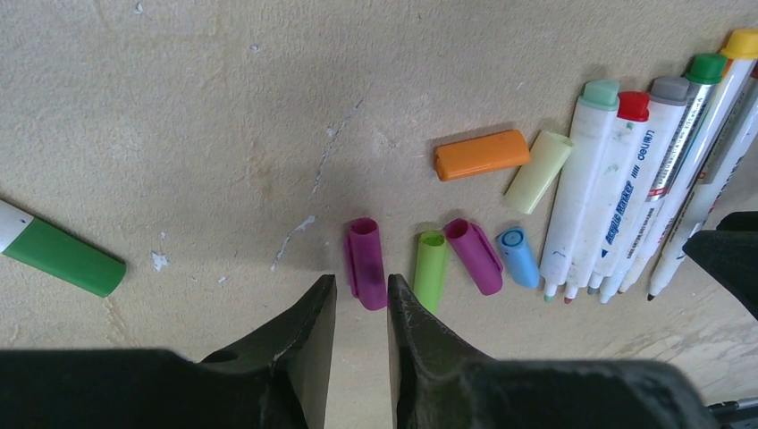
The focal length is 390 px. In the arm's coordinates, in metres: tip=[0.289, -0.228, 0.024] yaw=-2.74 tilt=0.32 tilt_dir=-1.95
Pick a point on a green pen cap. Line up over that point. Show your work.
Green pen cap: at (433, 243)
Going straight down, the gripper lands at: (363, 275)
Gap right in the picture ~ 0.029 m
Gap up in the picture ~ 0.008 m
Picture right, in the arm's axes = (cos(yaw), sin(yaw)) = (cos(-2.74), sin(-2.74)) = (-0.920, -0.391)
Picture up, in the arm's axes = (-sin(yaw), cos(yaw)) = (0.391, -0.920)
Move = gap right * picture right + gap up * picture up = 0.029 * (-0.920, -0.391) + 0.008 * (0.391, -0.920) = (-0.024, -0.019) m
Goal = tip + move = (0.289, -0.228) + (-0.024, -0.019) = (0.265, -0.247) m
Length of the move = sqrt((-0.024)**2 + (-0.019)**2) = 0.031 m
Lined up already (within 0.02 m)? 0.031 >= 0.02, so no
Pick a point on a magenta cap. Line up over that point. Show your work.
Magenta cap: at (467, 239)
Going straight down, the gripper lands at: (363, 275)
Gap right in the picture ~ 0.041 m
Gap up in the picture ~ 0.012 m
Picture right, in the arm's axes = (cos(yaw), sin(yaw)) = (cos(-2.74), sin(-2.74)) = (-0.920, -0.391)
Picture up, in the arm's axes = (-sin(yaw), cos(yaw)) = (0.391, -0.920)
Move = gap right * picture right + gap up * picture up = 0.041 * (-0.920, -0.391) + 0.012 * (0.391, -0.920) = (-0.033, -0.027) m
Goal = tip + move = (0.289, -0.228) + (-0.033, -0.027) = (0.256, -0.255) m
Length of the move = sqrt((-0.033)**2 + (-0.027)**2) = 0.043 m
Lined up already (within 0.02 m)? 0.043 >= 0.02, so no
